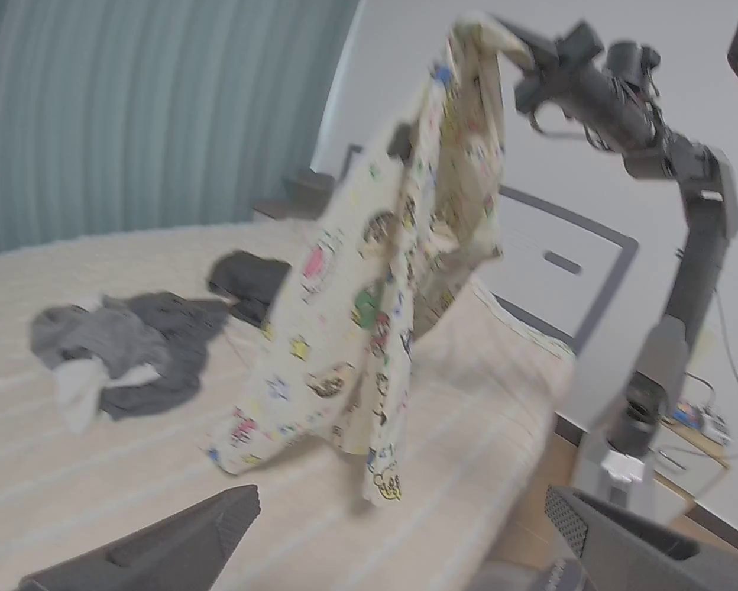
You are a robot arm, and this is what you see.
(1) Please tell me the depth of point column 345, row 110 as seen from the camera.
Solution: 1672 millimetres.
(2) Please tell me the depth of point column 567, row 463 as seen from the camera.
Solution: 992 millimetres.
(3) Please tell me the depth of point column 231, row 446 as seen from the camera.
Solution: 333 millimetres.
(4) Please tell me the depth of point column 586, row 275 as seen from the camera.
Solution: 992 millimetres.
(5) Please tell me the depth of point column 657, row 338 as seen from the camera.
Solution: 343 millimetres.
(6) Please tell me the depth of point column 278, row 344 as seen from the camera.
Solution: 300 millimetres.
(7) Guess how far point column 645, row 400 is from the lens.
Solution: 336 millimetres.
(8) Measure point column 345, row 110 to point column 567, row 463, straight line.
Solution: 2122 millimetres.
